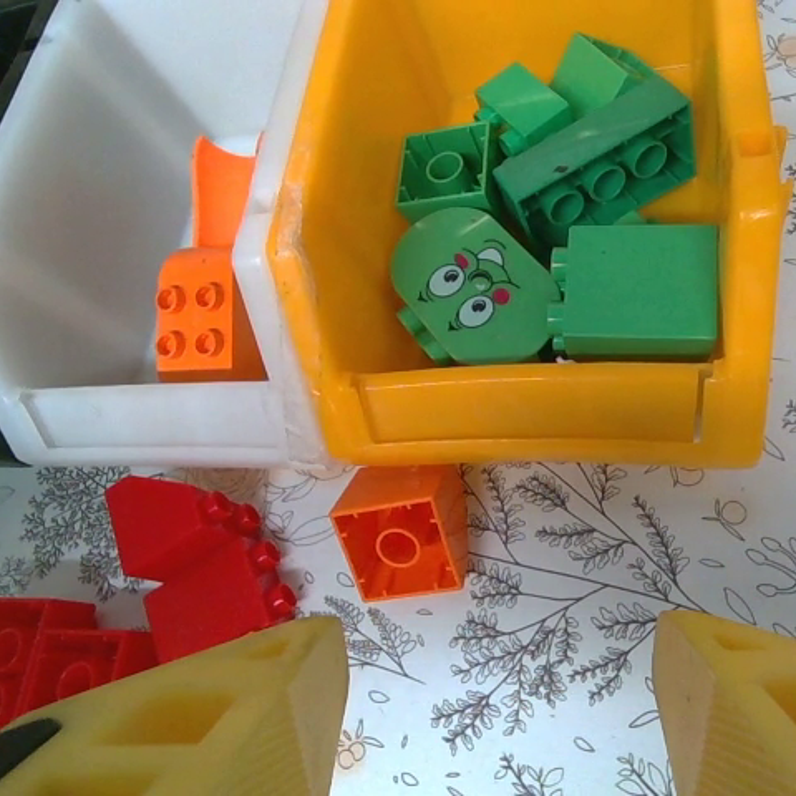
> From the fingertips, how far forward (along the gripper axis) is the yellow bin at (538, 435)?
8.2 centimetres
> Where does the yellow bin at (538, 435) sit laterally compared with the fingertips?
1.2 centimetres to the right
